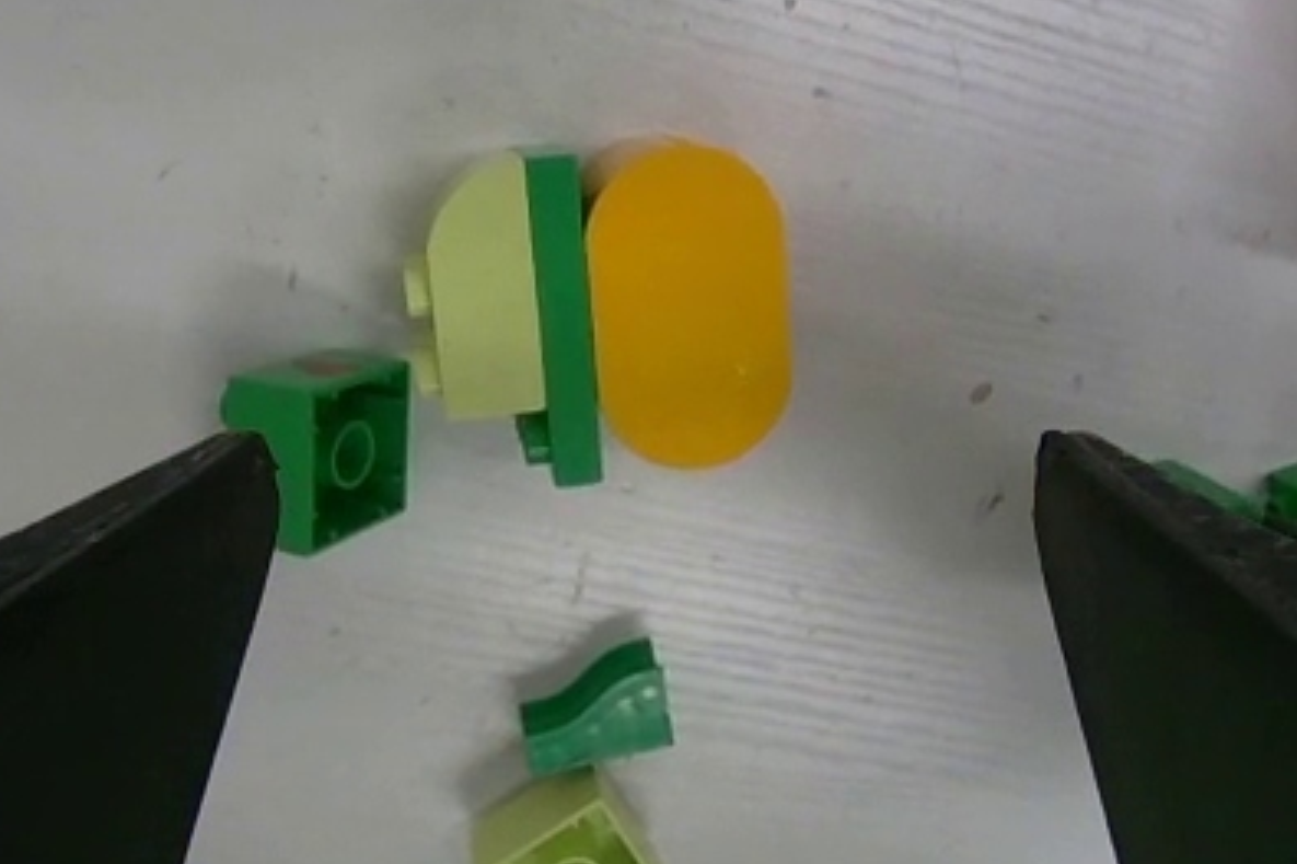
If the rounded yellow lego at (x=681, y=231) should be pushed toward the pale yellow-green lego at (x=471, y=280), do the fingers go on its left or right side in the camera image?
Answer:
Right
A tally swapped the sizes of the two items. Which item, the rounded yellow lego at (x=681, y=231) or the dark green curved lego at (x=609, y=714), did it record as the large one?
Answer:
The dark green curved lego
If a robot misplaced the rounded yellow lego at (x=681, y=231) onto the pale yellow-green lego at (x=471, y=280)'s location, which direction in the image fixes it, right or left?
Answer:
Right
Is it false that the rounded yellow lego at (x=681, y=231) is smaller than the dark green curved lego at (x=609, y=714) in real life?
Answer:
Yes
